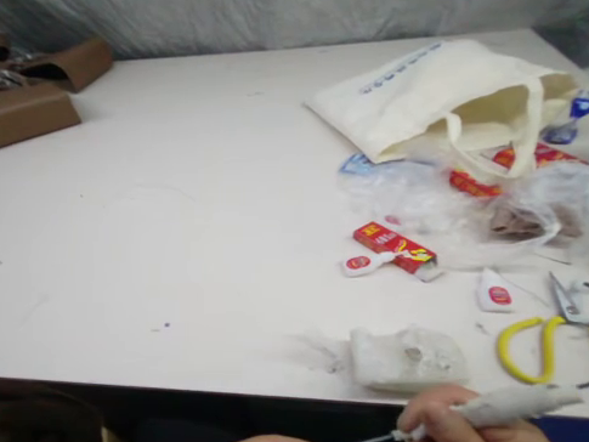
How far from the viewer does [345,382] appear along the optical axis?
378 mm

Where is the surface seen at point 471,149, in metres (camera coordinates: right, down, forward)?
(0.289, -0.156, 0.692)

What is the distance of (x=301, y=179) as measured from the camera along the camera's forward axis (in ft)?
2.190

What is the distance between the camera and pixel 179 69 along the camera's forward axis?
114.0 centimetres

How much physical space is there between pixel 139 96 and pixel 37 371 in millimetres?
895

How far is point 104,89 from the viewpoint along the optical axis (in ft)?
3.427

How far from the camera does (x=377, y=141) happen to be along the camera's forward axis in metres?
0.666

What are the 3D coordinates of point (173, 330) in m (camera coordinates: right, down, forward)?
(-0.145, 0.173, 0.433)

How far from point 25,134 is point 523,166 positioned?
973 mm

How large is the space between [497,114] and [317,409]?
29.01 inches

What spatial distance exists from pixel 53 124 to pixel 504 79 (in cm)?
89.7

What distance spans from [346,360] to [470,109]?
2.213 ft

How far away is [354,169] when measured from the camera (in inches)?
26.08

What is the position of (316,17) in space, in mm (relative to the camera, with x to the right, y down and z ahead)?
(49, -757, 1147)

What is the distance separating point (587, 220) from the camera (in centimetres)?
50.4

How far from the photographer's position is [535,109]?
0.634m

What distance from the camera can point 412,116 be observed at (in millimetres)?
675
